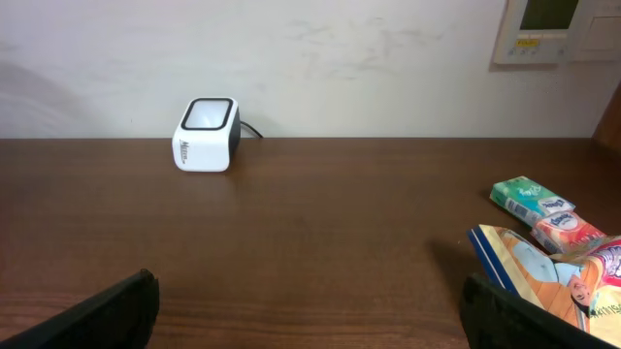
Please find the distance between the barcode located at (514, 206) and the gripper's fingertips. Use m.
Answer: Close to 0.393 m.
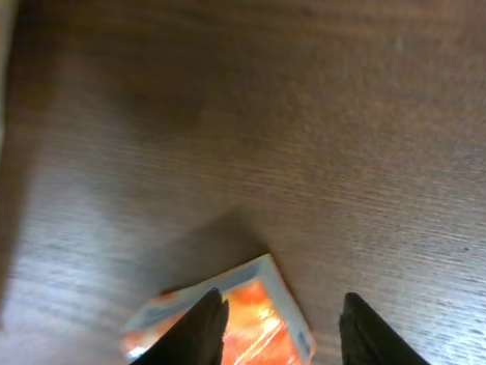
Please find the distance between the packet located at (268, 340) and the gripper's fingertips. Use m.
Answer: Close to 0.052 m.
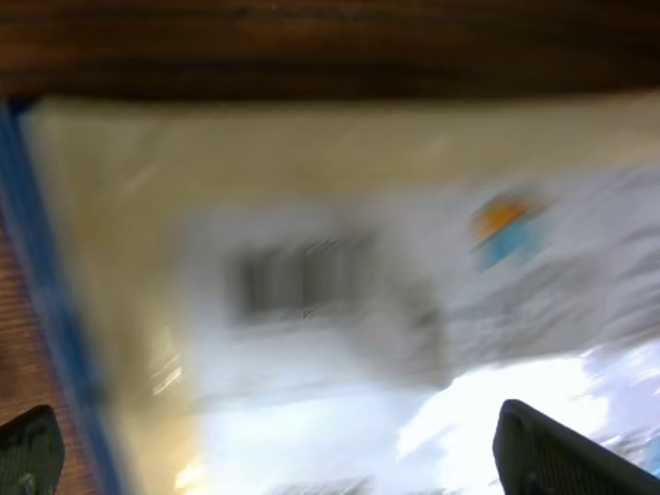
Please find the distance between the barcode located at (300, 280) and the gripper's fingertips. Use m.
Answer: Close to 0.039 m.
